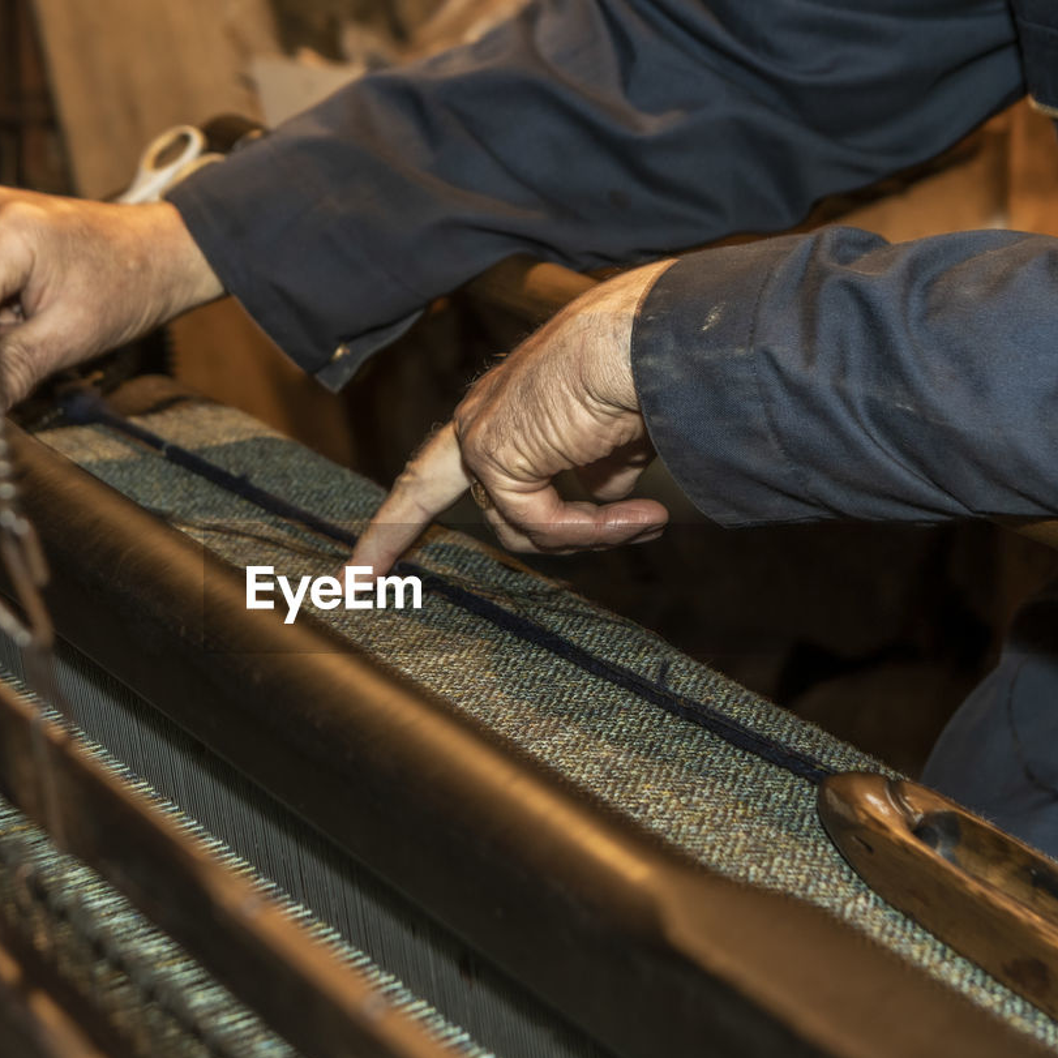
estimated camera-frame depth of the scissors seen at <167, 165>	4.7 feet.
